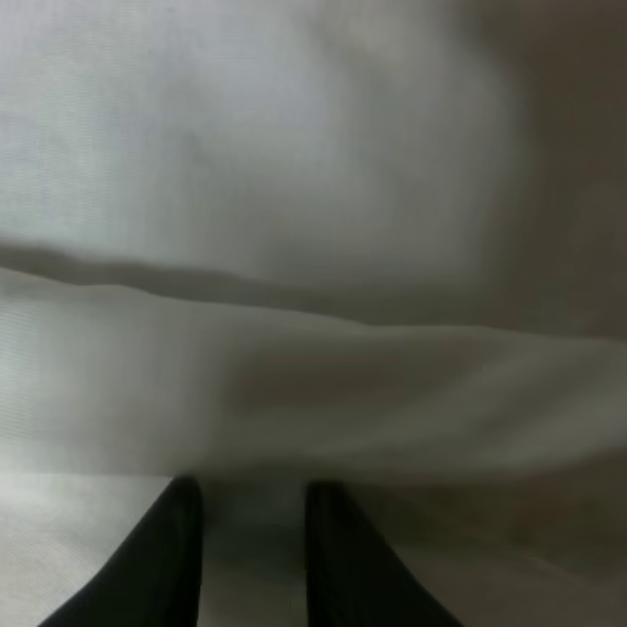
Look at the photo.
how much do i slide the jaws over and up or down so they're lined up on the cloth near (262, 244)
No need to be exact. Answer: 1 mm right and 40 mm up
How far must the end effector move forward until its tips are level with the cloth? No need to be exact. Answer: 24 mm
